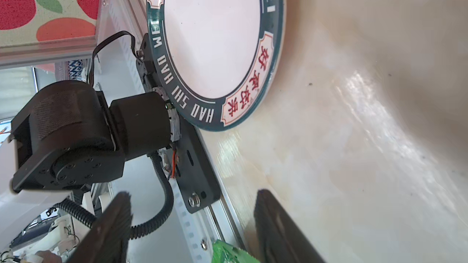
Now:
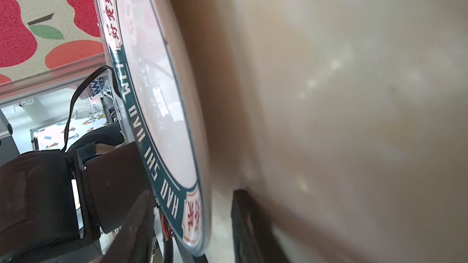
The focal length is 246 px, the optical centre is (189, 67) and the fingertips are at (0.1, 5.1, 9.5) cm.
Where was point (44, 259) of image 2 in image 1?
[92, 156]
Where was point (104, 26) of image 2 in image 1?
out of view
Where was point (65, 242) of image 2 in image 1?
[105, 149]
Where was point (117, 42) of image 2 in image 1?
[158, 2]
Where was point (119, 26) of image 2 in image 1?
out of view
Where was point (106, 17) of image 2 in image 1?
out of view
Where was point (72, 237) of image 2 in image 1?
[111, 147]
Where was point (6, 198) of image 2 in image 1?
[62, 105]
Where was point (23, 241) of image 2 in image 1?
[80, 137]
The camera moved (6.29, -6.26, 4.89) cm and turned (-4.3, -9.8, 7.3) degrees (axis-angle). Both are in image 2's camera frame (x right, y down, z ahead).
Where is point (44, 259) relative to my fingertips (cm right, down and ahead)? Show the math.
In image 1: (92, 156)
Lens distortion: small
Corrected for the turn = (92, 156) rotated by (4.3, 9.8, -7.3) degrees = (149, 140)
Parallax in y = 140 - 259 = -119 px
Pixels from centre = 140 - 67 = 73 px
Depth = (focal length · move down - pixels from centre · move ahead) / parallax = (246 · (-6.26) - 73 · 4.89) / (-119) = (-1539.96 - 356.97) / (-119) = -1896.93 / (-119) = 15.9 cm
Right of the camera ≈ -9.3 cm
Down from the camera ≈ 11.6 cm
Offset = (right, down, depth) - fingertips = (-9.3, 11.6, 15.9) - (0.1, 5.1, 9.5) = (-9.4, 6.5, 6.4) cm
Between the fingers? no
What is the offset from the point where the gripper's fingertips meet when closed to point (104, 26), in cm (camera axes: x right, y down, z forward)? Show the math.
In image 1: out of view, so can't triangulate
Depth by eye ≈ 21.0 cm
Right of the camera ≈ -7.2 cm
Down from the camera ≈ -3.3 cm
Offset = (right, down, depth) - fingertips = (-7.2, -3.3, 21.0) - (0.1, 5.1, 9.5) = (-7.3, -8.4, 11.5) cm
Between the fingers? no
